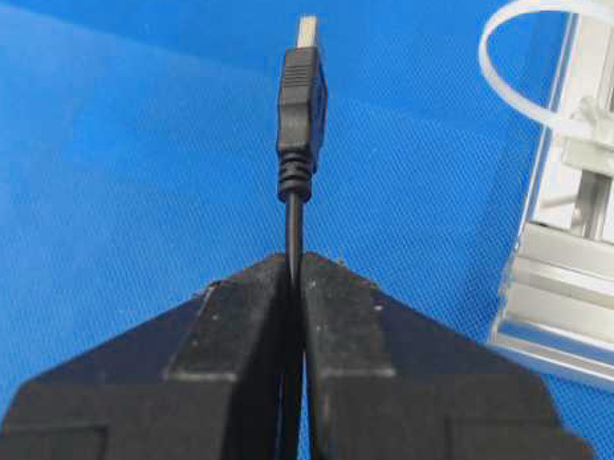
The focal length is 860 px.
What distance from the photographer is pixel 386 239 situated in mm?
262

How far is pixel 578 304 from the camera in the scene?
0.731ft

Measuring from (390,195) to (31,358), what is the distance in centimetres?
11.8

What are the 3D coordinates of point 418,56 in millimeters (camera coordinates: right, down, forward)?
(38, -59, 295)

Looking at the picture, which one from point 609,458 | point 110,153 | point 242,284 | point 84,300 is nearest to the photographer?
point 242,284

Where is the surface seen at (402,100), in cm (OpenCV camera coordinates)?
(3.2, -4.3, 28.6)

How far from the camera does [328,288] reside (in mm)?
122

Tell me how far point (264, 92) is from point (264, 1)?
0.04m

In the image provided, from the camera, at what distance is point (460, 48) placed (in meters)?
0.30

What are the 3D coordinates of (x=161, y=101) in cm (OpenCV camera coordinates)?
(-4.9, -4.3, 28.7)

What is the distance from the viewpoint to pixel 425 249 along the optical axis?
0.855 ft

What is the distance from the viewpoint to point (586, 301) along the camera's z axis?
0.23 meters

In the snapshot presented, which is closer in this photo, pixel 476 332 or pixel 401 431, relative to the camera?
pixel 401 431

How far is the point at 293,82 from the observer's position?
0.17m

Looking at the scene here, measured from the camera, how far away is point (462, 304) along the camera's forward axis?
0.828 ft

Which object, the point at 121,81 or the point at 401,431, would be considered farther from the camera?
the point at 121,81

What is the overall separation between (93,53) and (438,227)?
0.13 m

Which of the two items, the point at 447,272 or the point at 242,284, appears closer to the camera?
the point at 242,284

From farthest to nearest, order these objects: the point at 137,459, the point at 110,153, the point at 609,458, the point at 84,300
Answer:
the point at 110,153 → the point at 84,300 → the point at 609,458 → the point at 137,459

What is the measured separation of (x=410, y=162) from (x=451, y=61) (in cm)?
4.3

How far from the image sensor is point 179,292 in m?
0.26

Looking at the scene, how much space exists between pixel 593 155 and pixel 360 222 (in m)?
0.07

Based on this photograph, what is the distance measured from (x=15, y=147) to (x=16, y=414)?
0.725ft
